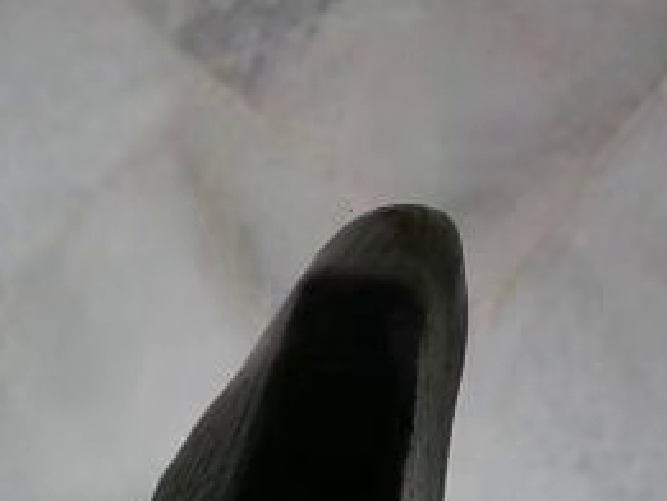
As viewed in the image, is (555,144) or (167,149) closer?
(555,144)

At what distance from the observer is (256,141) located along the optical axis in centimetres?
74.0

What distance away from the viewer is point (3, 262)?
2.748 ft

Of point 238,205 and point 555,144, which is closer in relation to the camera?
point 555,144

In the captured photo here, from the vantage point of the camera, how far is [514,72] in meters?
0.660

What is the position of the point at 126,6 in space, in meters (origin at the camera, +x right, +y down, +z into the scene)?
(-0.147, -0.176, 0.776)

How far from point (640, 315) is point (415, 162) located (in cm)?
17.9

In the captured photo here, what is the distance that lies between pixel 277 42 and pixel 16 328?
300mm

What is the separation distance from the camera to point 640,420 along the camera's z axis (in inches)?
25.60

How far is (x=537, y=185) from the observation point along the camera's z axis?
0.662 meters

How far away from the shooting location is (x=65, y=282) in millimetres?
816

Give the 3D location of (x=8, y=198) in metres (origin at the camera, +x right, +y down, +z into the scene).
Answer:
(-0.238, -0.041, 0.831)

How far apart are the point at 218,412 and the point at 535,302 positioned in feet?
1.995

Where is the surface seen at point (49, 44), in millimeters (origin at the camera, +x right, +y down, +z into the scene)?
(-206, -153, 807)

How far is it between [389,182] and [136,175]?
19.4 centimetres

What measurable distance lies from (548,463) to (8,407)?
1.364 feet

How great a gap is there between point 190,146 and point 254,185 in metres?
0.057

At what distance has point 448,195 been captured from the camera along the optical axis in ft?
2.252

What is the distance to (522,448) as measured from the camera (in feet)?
2.245

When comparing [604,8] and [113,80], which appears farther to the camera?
[113,80]

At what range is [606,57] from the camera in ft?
2.084
